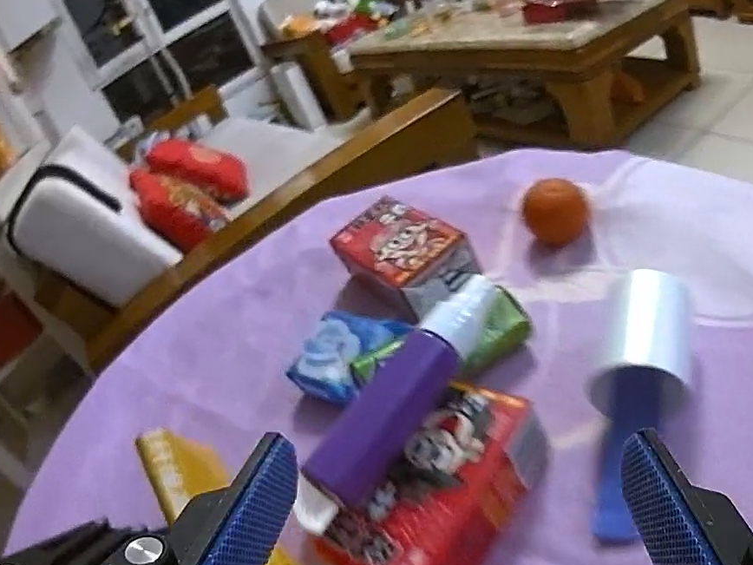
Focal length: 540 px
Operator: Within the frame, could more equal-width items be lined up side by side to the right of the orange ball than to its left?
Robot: No
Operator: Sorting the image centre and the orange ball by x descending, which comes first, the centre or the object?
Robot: The object
